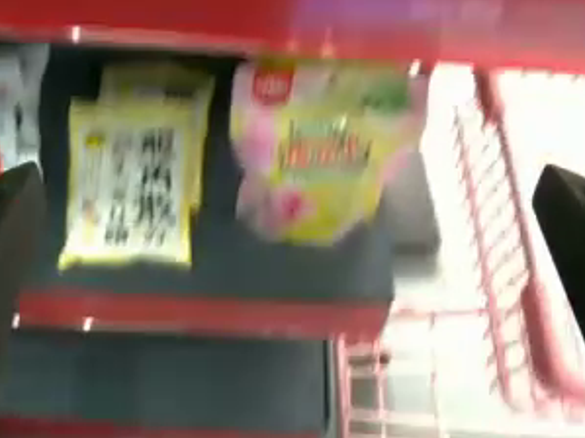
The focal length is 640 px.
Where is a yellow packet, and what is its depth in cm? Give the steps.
Pixel: (128, 218)
Edge pixels: (68, 184), (187, 186)
Span in pixels = √((187 - 68)² + (186 - 184)²) = 119 px
Real span ≈ 12.3 cm
Distance from the camera = focal length · real span / span in pixels = 640 · 12.3 / 119 = 66.2 cm
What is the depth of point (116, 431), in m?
0.968
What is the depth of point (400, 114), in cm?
55.4
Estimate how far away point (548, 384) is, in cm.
40.2
